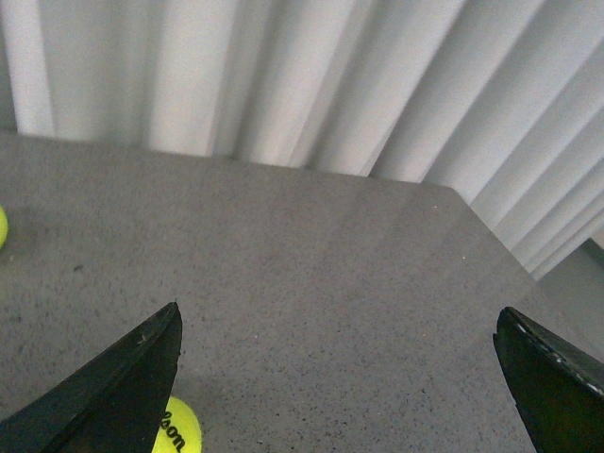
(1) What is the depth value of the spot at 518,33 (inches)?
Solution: 23.0 in from the camera.
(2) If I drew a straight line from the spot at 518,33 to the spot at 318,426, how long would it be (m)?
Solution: About 0.636 m, straight-line.
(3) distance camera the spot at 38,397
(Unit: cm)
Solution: That's 27.1 cm.
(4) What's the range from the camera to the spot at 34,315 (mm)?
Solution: The depth is 312 mm.
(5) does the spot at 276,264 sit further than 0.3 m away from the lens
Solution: Yes
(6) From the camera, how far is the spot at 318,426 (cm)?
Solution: 33.4 cm from the camera.
